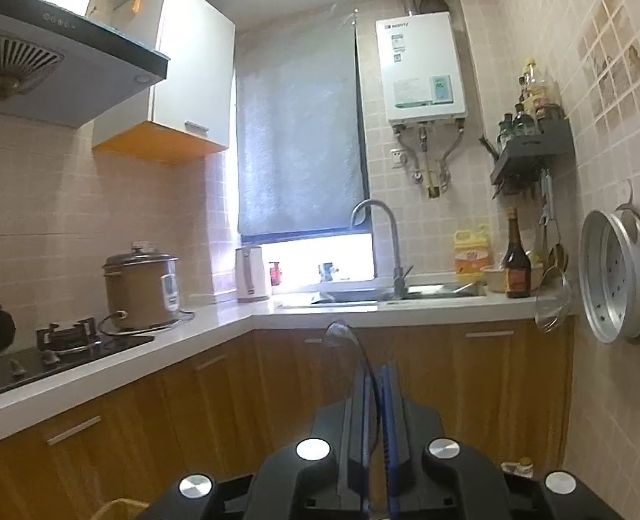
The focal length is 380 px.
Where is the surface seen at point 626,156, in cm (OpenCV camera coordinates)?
(55.4, -20.9, 50.4)

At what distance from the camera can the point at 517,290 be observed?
988mm

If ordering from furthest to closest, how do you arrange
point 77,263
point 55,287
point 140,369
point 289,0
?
point 289,0
point 77,263
point 55,287
point 140,369

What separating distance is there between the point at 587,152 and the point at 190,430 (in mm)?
1234

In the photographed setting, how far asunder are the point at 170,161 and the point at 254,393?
111.3 cm

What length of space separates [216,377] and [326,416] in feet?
3.403

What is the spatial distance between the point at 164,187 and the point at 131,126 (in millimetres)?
527

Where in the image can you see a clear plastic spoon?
(344,338)

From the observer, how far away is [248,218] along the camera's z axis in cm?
187.1

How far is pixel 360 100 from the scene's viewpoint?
1.660m

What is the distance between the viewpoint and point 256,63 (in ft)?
6.070

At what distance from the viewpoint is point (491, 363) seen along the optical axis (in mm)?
984

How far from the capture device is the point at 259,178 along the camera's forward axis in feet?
6.059

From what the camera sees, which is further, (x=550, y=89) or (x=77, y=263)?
(x=77, y=263)

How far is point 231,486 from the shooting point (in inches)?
2.76

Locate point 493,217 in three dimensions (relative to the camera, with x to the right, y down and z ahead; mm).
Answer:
(715, -186, 1440)

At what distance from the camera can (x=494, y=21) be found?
4.178ft

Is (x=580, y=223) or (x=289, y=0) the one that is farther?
(x=289, y=0)
